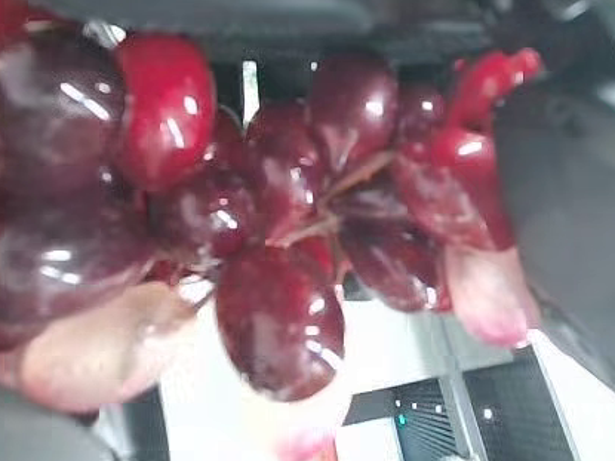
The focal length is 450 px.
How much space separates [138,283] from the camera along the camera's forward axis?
0.091m

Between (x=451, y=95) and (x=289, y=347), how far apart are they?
5.8 cm

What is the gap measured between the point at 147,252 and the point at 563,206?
74mm

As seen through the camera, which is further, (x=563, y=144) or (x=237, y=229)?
(x=237, y=229)

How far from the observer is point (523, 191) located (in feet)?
0.242

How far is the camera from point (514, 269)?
0.086 meters

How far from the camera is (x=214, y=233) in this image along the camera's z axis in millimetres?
88

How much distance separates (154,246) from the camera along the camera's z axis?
89mm

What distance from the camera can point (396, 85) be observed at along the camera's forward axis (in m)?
0.087

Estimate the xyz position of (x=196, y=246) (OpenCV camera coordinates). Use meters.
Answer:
(-0.022, 0.003, 0.089)

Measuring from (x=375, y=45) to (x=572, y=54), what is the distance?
0.102 ft

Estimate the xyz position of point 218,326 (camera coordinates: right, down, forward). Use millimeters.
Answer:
(-18, 20, 95)

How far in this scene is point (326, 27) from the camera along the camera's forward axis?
0.062 meters

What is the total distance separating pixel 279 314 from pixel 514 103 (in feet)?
0.182

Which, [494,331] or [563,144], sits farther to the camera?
[494,331]

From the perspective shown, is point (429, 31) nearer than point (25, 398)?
Yes

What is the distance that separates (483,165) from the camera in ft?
0.255

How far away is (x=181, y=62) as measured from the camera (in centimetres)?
8.5

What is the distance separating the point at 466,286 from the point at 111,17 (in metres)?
0.078

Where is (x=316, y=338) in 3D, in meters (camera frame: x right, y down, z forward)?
(0.002, 0.021, 0.091)

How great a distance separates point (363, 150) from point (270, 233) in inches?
1.02
